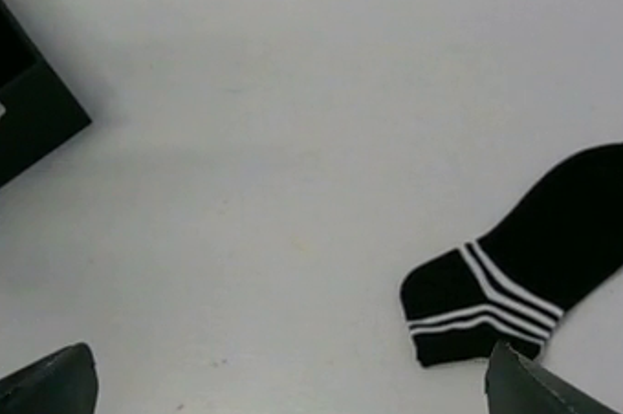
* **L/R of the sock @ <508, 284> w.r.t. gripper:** right
